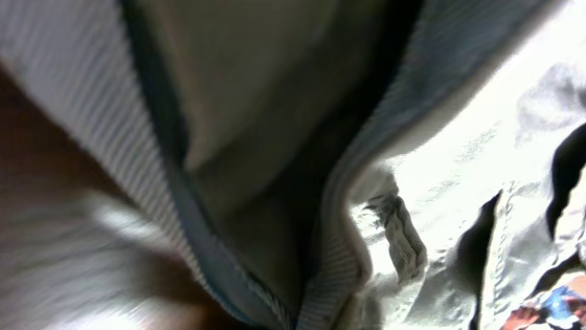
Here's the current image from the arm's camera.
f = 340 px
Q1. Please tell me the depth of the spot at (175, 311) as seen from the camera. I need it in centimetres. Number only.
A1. 7.6

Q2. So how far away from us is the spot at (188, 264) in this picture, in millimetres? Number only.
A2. 69

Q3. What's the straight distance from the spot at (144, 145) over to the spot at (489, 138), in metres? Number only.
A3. 0.126

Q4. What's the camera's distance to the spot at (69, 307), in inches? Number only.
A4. 2.4

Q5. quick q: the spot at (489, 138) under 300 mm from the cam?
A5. yes

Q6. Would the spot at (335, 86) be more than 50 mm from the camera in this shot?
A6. yes

